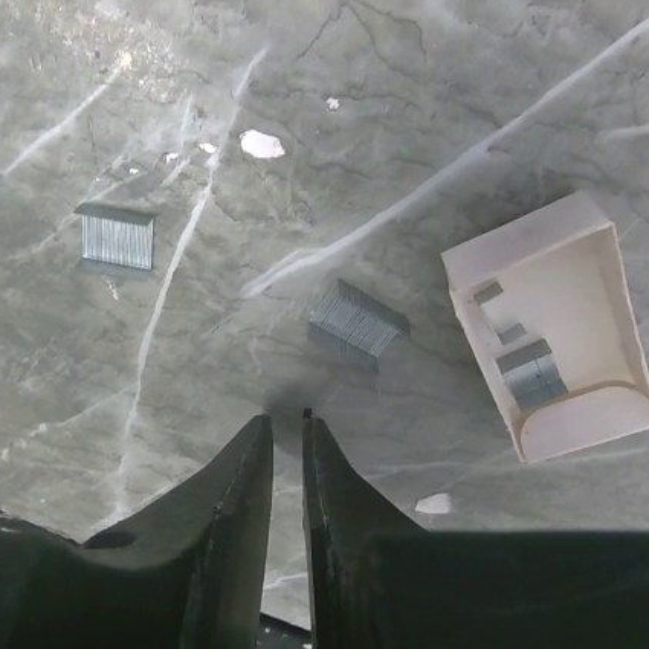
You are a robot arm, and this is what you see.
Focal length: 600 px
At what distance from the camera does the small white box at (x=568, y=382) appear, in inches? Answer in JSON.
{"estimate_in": 5.5}
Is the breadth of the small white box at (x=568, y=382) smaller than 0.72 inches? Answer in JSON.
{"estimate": false}
